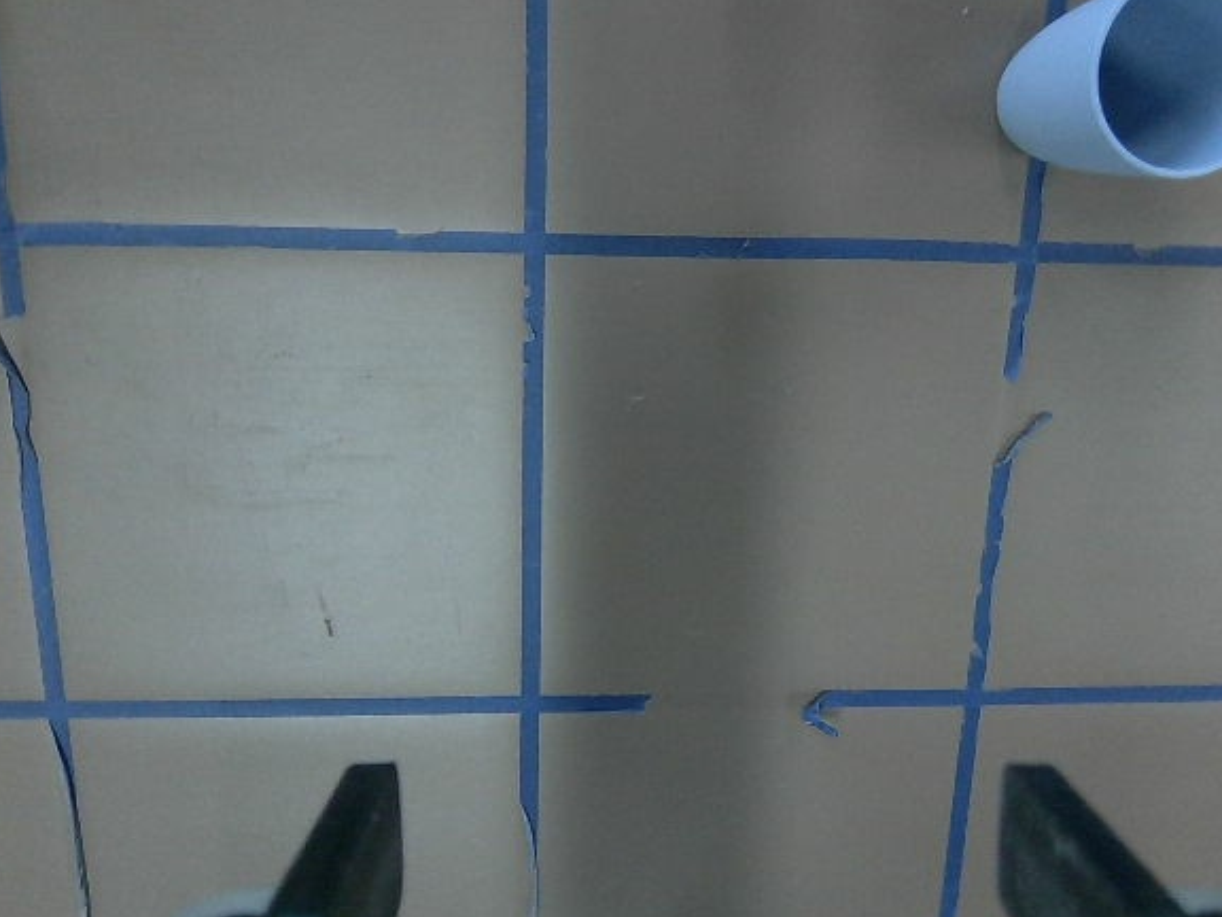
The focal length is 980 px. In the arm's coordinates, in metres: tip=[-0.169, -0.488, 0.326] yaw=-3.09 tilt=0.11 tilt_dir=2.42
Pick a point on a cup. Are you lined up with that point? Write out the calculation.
Cup: at (1155, 79)
Spot straight below the gripper: (594, 427)
Offset right in the picture ≈ 0.250 m
Offset up in the picture ≈ 0.154 m
Picture right, in the arm's axes = (cos(yaw), sin(yaw)) = (cos(-3.09), sin(-3.09)) = (-0.999, -0.052)
Picture up, in the arm's axes = (-sin(yaw), cos(yaw)) = (0.052, -0.999)
Move = offset right × picture right + offset up × picture up = 0.250 × (-0.999, -0.052) + 0.154 × (0.052, -0.999) = (-0.242, -0.167) m
Target = tip + move = (-0.169, -0.488) + (-0.242, -0.167) = (-0.411, -0.655) m
Length of the move = √((-0.242)² + (-0.167)²) = 0.294 m
Lined up (within 0.02 m)? 0.294 ≥ 0.02, so no
